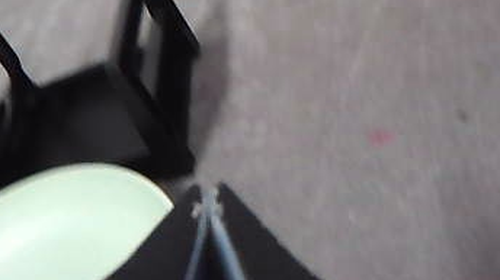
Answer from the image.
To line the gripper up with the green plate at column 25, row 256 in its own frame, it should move 0.09 meters left and 0.13 meters down.
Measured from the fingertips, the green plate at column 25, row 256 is 0.23 meters away.
